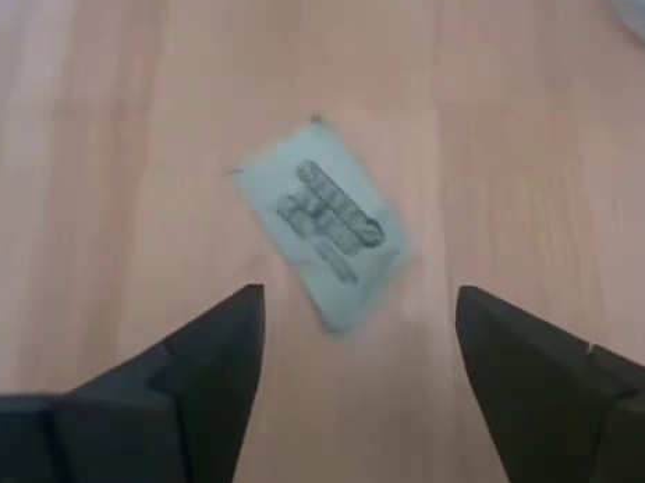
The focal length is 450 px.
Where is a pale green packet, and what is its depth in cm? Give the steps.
Pixel: (329, 219)
Edge pixels: (280, 142), (380, 297)
Size in the image = √((380 - 280)² + (297 - 142)²) = 184 px
Real size ≈ 5.8 cm
Distance = focal length × real size / size in the image = 450 × 5.8 / 184 = 14.2 cm
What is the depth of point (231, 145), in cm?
14.6
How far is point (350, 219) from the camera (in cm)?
13.7
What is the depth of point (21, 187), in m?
0.14
